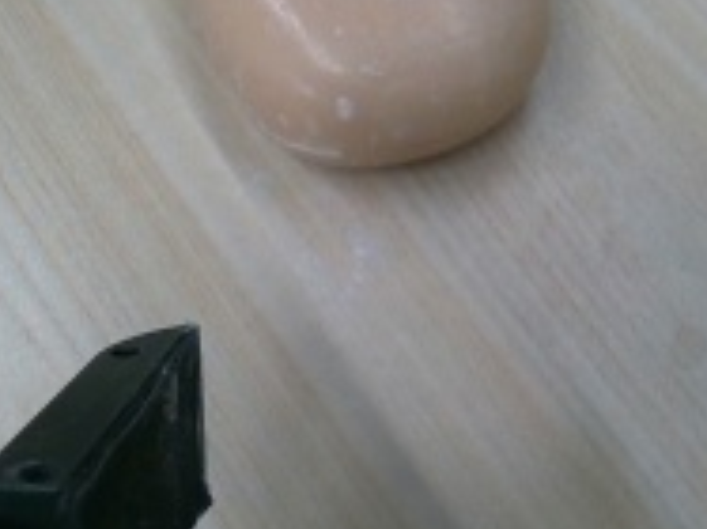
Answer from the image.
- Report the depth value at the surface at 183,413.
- 87mm
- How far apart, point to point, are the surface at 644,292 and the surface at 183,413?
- 81mm
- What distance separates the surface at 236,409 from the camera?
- 133mm
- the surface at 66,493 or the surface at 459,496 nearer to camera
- the surface at 66,493
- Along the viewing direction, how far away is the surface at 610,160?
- 140mm
